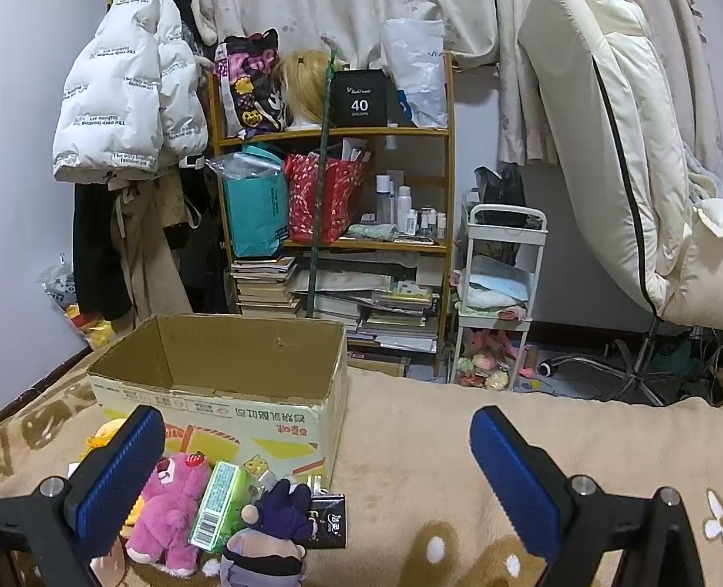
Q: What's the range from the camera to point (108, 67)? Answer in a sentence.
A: Point (108, 67) has a depth from the camera of 60.1 centimeters.
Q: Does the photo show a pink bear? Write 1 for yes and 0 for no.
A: 1
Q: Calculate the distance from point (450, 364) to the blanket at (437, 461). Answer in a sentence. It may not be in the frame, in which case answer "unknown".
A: The 3D distance between point (450, 364) and the blanket at (437, 461) comes to 77.8 centimeters.
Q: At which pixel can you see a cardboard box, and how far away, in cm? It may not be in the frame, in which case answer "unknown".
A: (226, 378), 42.5 centimeters
